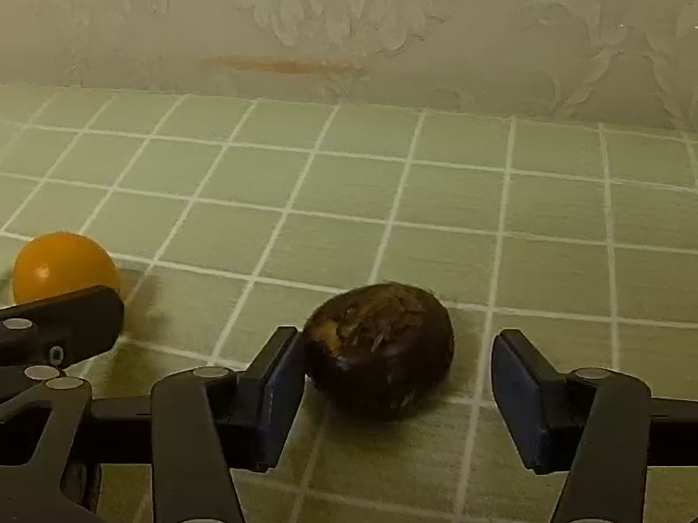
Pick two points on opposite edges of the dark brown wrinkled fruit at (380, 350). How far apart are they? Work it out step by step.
Actual size ≈ 3.4 cm
Opposite edges: (371, 285), (390, 418)
Apparent size = sqrt((390 - 371)^2 + (418 - 285)^2) = 134 px
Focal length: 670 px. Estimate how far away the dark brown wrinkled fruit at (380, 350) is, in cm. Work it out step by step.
Depth = focal length * actual size / apparent size = 670 * 3.4 / 134 = 17.0 cm
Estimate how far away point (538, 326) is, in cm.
19.0
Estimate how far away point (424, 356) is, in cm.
15.8
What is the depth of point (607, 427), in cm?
8.0
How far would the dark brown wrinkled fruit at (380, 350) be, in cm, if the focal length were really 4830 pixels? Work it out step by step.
Depth = focal length * actual size / apparent size = 4830 * 3.4 / 134 = 122.6 cm
